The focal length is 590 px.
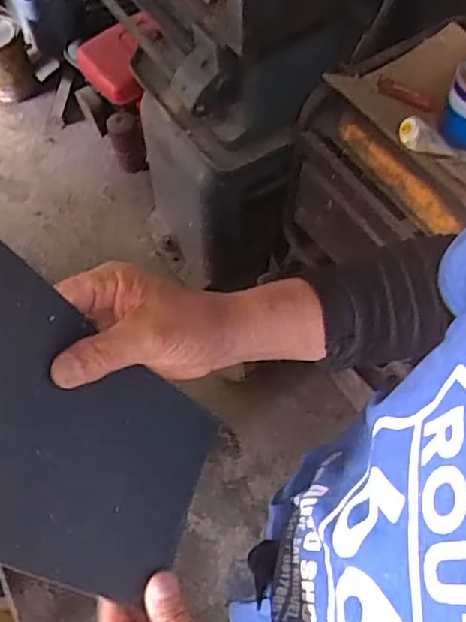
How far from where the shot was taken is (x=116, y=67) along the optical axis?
1.521 m

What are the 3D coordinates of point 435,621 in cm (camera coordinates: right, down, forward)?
(8.4, 12.8, 23.7)

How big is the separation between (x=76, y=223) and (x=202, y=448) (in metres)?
1.509

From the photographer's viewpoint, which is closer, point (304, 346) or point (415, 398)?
point (415, 398)

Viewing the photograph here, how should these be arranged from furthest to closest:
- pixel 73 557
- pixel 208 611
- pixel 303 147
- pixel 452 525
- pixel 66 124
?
pixel 66 124 → pixel 208 611 → pixel 303 147 → pixel 73 557 → pixel 452 525

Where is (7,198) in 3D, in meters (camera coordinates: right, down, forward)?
(-0.702, -0.348, 1.860)

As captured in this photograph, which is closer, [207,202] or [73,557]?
[73,557]

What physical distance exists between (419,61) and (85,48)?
0.846 metres

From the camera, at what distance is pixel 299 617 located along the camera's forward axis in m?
0.379

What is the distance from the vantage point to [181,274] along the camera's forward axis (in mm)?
1703

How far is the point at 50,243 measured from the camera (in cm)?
178.4

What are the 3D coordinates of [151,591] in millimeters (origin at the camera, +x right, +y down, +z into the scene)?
(-52, 179, 368)

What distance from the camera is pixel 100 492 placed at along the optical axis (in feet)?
1.166

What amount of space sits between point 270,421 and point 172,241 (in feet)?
1.884

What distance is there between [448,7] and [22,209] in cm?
133.4

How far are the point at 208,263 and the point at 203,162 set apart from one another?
0.425 m

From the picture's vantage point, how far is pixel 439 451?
0.862 ft

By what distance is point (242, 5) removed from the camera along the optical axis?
865 millimetres

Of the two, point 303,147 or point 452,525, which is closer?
point 452,525

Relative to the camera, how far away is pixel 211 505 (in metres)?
1.394

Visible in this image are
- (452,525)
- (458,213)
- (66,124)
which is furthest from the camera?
(66,124)

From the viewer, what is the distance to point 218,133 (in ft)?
4.095

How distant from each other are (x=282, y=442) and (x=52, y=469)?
119.8cm
